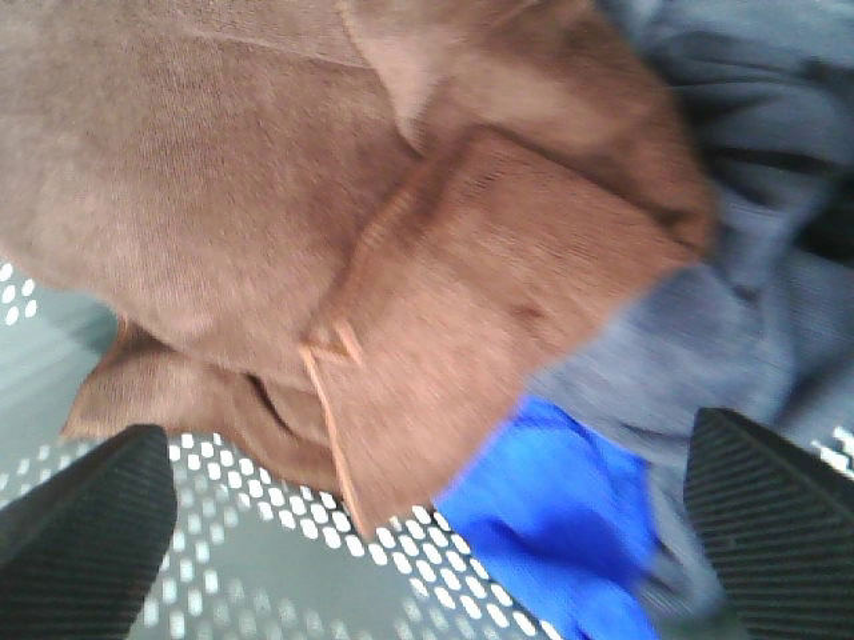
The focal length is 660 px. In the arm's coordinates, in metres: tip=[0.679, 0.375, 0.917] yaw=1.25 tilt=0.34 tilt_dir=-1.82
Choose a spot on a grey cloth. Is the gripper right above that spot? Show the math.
Grey cloth: pixel (747, 267)
Going straight down, the gripper lands at: (536, 262)
Error right in the picture ≈ 0.065 m
Error up in the picture ≈ 0.006 m
Picture right, in the arm's axes = (cos(yaw), sin(yaw)) = (cos(1.25), sin(1.25)) = (0.315, 0.949)
Picture up, in the arm's axes = (-sin(yaw), cos(yaw)) = (-0.949, 0.315)
Move = error right × picture right + error up × picture up = 0.065 × (0.315, 0.949) + 0.006 × (-0.949, 0.315) = (0.015, 0.064) m
New position = tip + move = (0.679, 0.375) + (0.015, 0.064) = (0.694, 0.439) m
Length of the move = √(0.015² + 0.064²) = 0.066 m
Lined up (within 0.02 m)? 0.066 ≥ 0.02, so no
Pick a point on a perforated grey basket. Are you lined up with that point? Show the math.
Perforated grey basket: pixel (254, 560)
Going straight down, the gripper lands at: (536, 262)
Error right in the picture ≈ -0.090 m
Error up in the picture ≈ -0.118 m
Picture right, in the arm's axes = (cos(yaw), sin(yaw)) = (cos(1.25), sin(1.25)) = (0.315, 0.949)
Picture up, in the arm's axes = (-sin(yaw), cos(yaw)) = (-0.949, 0.315)
Move = error right × picture right + error up × picture up = -0.090 × (0.315, 0.949) + (-0.118) × (-0.949, 0.315) = (0.084, -0.123) m
New position = tip + move = (0.679, 0.375) + (0.084, -0.123) = (0.763, 0.252) m
Length of the move = √(0.084² + (-0.123)²) = 0.149 m
Lined up (within 0.02 m)? 0.149 ≥ 0.02, so no
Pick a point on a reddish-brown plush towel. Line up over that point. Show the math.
Reddish-brown plush towel: pixel (400, 254)
Going straight down, the gripper lands at: (536, 262)
Error right in the picture ≈ -0.039 m
Error up in the picture ≈ 0.007 m
Picture right, in the arm's axes = (cos(yaw), sin(yaw)) = (cos(1.25), sin(1.25)) = (0.315, 0.949)
Picture up, in the arm's axes = (-sin(yaw), cos(yaw)) = (-0.949, 0.315)
Move = error right × picture right + error up × picture up = -0.039 × (0.315, 0.949) + 0.007 × (-0.949, 0.315) = (-0.019, -0.035) m
New position = tip + move = (0.679, 0.375) + (-0.019, -0.035) = (0.660, 0.340) m
Length of the move = √((-0.019)² + (-0.035)²) = 0.040 m
Lined up before moving (within 0.02 m)? 0.040 ≥ 0.02, so no
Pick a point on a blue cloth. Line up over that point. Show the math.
Blue cloth: pixel (567, 514)
Going straight down, the gripper lands at: (536, 262)
Error right in the picture ≈ 0.021 m
Error up in the picture ≈ -0.099 m
Picture right, in the arm's axes = (cos(yaw), sin(yaw)) = (cos(1.25), sin(1.25)) = (0.315, 0.949)
Picture up, in the arm's axes = (-sin(yaw), cos(yaw)) = (-0.949, 0.315)
Move = error right × picture right + error up × picture up = 0.021 × (0.315, 0.949) + (-0.099) × (-0.949, 0.315) = (0.101, -0.011) m
New position = tip + move = (0.679, 0.375) + (0.101, -0.011) = (0.780, 0.364) m
Length of the move = √(0.101² + (-0.011)²) = 0.102 m
Lined up before moving (within 0.02 m)? 0.102 ≥ 0.02, so no
